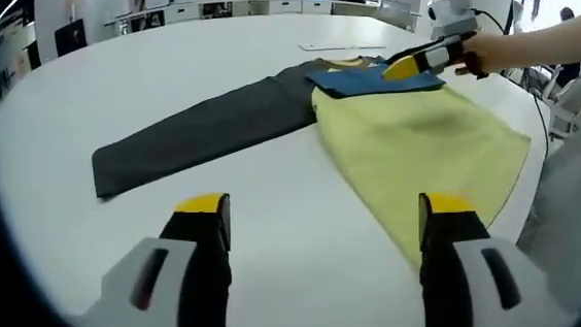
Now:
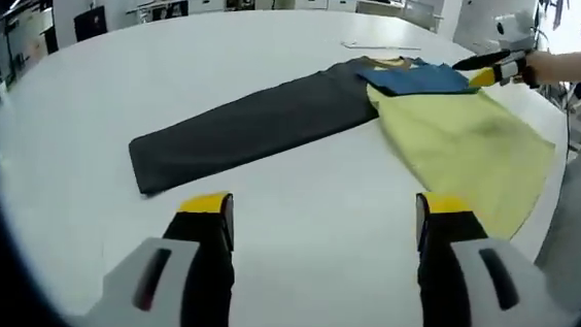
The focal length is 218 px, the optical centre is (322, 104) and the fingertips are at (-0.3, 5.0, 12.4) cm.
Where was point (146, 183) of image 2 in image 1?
[104, 189]
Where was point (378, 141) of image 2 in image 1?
[318, 145]
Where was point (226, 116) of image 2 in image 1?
[175, 124]
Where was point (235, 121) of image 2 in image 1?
[183, 128]
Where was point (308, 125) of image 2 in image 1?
[248, 130]
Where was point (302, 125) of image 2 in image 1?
[241, 130]
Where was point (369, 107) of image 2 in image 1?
[309, 111]
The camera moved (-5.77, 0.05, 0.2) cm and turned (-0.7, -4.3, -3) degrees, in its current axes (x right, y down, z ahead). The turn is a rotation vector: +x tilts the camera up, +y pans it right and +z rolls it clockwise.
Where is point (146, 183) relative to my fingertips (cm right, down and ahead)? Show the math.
Same point in image 1: (104, 189)
Lens distortion: too large to triangulate
Depth ≈ 14.4 cm
Right of the camera ≈ -16.4 cm
Down from the camera ≈ 7.4 cm
Offset = (right, down, depth) - fingertips = (-16.4, 7.4, 14.4) - (-0.3, 5.0, 12.4) = (-16.1, 2.4, 2.0) cm
Between the fingers? no
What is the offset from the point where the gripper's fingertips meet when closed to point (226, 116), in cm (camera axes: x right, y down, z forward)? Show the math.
Same point in image 1: (175, 124)
Lens distortion: too large to triangulate
Depth ≈ 25.0 cm
Right of the camera ≈ -11.8 cm
Down from the camera ≈ 1.4 cm
Offset = (right, down, depth) - fingertips = (-11.8, 1.4, 25.0) - (-0.3, 5.0, 12.4) = (-11.5, -3.6, 12.6) cm
Between the fingers? no
